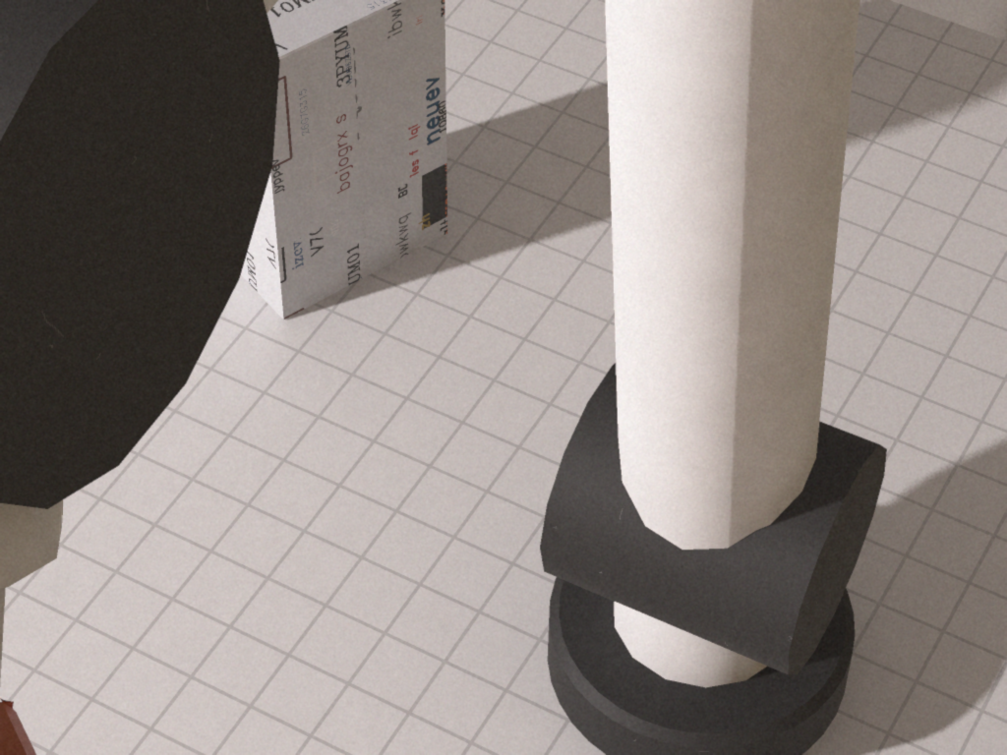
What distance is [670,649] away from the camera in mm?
942

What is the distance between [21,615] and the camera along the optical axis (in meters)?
1.018

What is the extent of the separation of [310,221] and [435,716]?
0.797 feet

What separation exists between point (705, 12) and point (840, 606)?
39.2 centimetres

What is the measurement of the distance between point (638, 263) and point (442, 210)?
40.1 centimetres

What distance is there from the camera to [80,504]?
3.469ft

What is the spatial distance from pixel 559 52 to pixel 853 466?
0.434m

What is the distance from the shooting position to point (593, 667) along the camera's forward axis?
96.1 centimetres

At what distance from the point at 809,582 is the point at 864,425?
0.231 m

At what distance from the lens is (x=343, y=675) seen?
100.0 centimetres

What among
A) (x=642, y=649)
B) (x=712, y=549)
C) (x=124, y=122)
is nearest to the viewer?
(x=124, y=122)

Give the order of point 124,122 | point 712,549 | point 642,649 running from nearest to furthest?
1. point 124,122
2. point 712,549
3. point 642,649

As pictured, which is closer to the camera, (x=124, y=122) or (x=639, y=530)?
(x=124, y=122)

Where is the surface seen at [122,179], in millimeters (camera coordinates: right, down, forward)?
(-59, -31, 377)

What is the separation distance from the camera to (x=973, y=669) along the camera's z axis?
3.294 feet

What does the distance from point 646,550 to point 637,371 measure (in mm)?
103

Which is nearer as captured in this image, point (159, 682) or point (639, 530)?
point (639, 530)

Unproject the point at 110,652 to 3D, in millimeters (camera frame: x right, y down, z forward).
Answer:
(-163, 114, 1006)

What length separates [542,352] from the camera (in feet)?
3.670

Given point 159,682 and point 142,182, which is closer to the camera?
point 142,182

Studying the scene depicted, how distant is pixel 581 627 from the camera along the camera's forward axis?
0.974 meters

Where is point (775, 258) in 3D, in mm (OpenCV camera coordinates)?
(83, -37, 742)

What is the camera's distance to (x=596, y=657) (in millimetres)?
964
